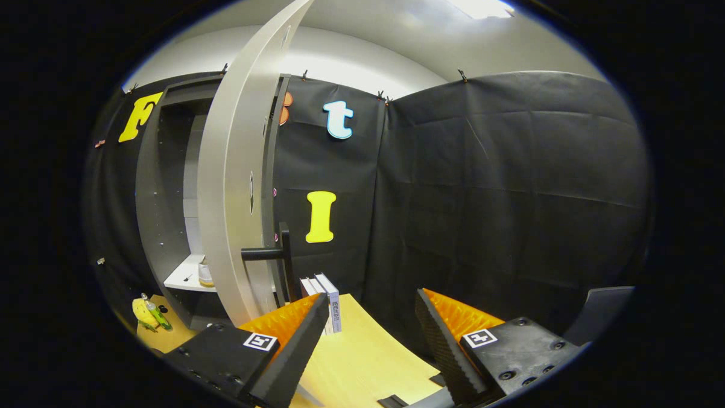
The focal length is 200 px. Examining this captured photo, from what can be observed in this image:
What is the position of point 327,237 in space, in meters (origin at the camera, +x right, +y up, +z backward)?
(-0.195, -0.213, -1.080)

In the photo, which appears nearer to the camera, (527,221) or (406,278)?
(527,221)

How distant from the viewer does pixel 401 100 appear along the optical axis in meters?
1.083

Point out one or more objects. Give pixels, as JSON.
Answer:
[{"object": "white shelf", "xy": [185, 274]}, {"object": "counter", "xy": [366, 359]}, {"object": "shoe cabinet", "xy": [173, 202]}, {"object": "small bottle", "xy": [157, 312]}]

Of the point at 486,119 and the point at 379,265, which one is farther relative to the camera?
the point at 379,265

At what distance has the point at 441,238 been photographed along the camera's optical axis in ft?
2.812

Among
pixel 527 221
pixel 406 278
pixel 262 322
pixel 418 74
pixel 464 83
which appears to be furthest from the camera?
pixel 418 74

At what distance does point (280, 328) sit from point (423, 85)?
1.960m

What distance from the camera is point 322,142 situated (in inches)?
39.55

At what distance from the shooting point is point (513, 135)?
0.568m

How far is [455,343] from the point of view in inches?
2.57

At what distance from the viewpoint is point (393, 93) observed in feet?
4.058

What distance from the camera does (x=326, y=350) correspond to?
45.6 centimetres

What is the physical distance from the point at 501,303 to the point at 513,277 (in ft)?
0.468

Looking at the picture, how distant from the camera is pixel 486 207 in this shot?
686mm

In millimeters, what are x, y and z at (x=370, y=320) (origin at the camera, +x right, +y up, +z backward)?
(24, -527, -653)

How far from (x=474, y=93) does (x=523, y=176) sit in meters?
0.502

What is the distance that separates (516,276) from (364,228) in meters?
0.892
